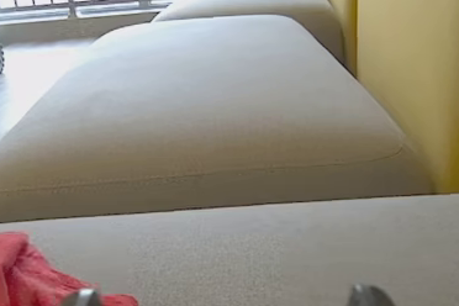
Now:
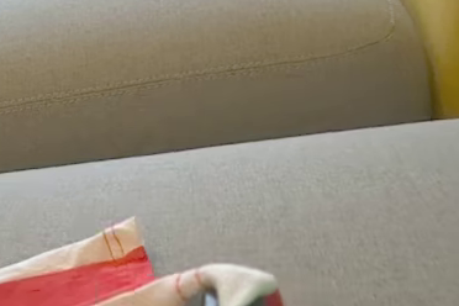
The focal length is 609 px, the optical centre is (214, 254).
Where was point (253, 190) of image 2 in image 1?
[293, 213]
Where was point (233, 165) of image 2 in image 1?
[277, 203]
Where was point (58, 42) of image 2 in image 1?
[133, 143]
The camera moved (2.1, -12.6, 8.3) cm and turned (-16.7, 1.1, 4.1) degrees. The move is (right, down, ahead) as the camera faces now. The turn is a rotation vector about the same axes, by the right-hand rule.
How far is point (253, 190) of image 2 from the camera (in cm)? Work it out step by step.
In image 1: (293, 213)
Lens distortion: small
Corrected for the turn = (293, 213) rotated by (16.7, -1.1, -4.1) degrees = (276, 20)
Disparity in y = 20 - 190 = -170 px
Pixels from centre = 20 - 254 = -234 px
Depth = (focal length * move down - pixels from centre * move ahead) / disparity = (609 * (-12.6) - (-234) * 8.3) / (-170) = (-7673.4 - (-1942.2)) / (-170) = -5731.2 / (-170) = 33.7 cm
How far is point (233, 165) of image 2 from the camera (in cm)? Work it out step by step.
In image 1: (277, 203)
Lens distortion: small
Corrected for the turn = (277, 203) rotated by (16.7, -1.1, -4.1) degrees = (258, 10)
Disparity in y = 10 - 165 = -155 px
Pixels from centre = 10 - 254 = -244 px
Depth = (focal length * move down - pixels from centre * move ahead) / disparity = (609 * (-12.6) - (-244) * 8.3) / (-155) = (-7673.4 - (-2025.2)) / (-155) = -5648.2 / (-155) = 36.4 cm
